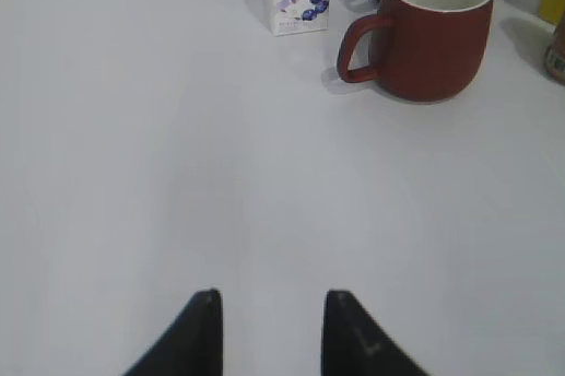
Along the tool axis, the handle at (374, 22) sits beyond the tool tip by 32 centimetres.
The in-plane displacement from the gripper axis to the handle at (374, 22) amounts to 8 centimetres to the right and 4 centimetres up.
